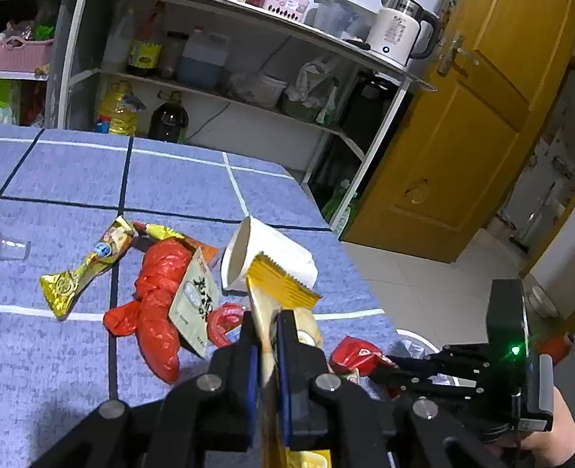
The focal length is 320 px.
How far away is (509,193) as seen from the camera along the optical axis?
2532 millimetres

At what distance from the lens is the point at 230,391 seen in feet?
0.24

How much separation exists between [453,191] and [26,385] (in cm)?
153.1

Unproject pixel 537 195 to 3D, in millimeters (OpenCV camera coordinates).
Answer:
(2795, -433, 2688)

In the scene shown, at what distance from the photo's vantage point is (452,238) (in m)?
1.51

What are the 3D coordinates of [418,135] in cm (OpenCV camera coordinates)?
(50.4, -37.5, 109.2)

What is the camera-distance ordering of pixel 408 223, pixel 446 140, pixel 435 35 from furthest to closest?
pixel 408 223
pixel 446 140
pixel 435 35

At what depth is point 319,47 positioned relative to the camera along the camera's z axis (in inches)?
44.75

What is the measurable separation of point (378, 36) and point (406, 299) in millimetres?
959

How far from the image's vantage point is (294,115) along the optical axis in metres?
1.17

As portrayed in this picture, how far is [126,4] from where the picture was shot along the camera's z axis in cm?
79.0

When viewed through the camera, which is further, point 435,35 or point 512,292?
point 435,35

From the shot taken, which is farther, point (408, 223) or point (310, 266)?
point (408, 223)

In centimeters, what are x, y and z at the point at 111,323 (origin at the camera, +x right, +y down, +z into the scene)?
(-13.4, 6.8, 20.8)

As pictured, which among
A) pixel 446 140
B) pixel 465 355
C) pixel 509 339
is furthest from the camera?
pixel 446 140

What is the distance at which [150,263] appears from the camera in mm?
238

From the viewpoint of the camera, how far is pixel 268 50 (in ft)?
3.74

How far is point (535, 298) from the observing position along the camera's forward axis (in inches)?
67.89

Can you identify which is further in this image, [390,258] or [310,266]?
[390,258]

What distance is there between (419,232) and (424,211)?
12.4cm

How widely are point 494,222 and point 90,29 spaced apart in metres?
3.33

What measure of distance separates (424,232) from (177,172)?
1281 millimetres

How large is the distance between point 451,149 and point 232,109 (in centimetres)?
94.3
